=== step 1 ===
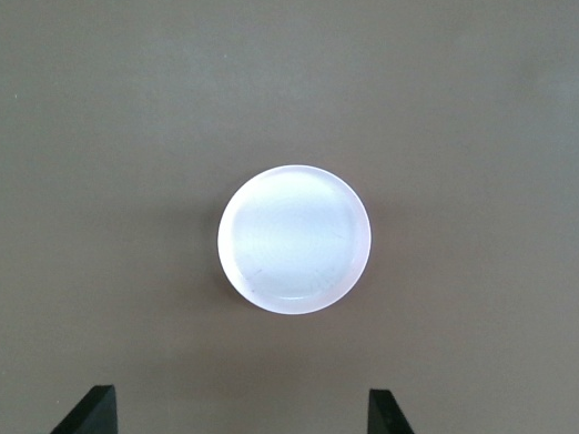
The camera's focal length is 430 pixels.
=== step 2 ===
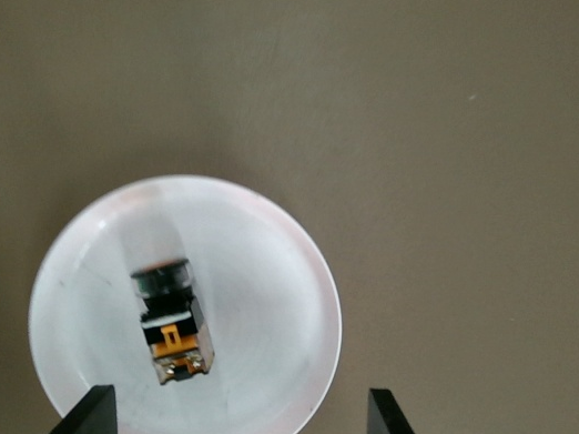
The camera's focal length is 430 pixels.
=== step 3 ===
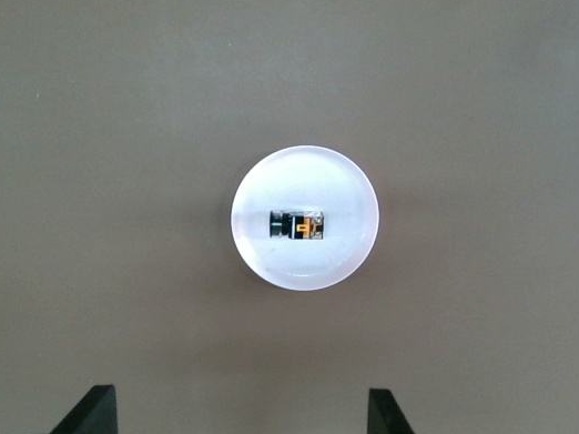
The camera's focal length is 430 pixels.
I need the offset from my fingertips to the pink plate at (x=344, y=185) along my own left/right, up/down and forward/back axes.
Right 103 millimetres, up 87 millimetres, forward 392 millimetres

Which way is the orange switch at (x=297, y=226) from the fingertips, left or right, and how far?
Right 43 millimetres

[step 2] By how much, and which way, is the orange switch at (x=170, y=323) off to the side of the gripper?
Left 46 millimetres

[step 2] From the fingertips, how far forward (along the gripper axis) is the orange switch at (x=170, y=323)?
Roughly 77 millimetres

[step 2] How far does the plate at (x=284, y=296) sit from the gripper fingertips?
Roughly 112 millimetres

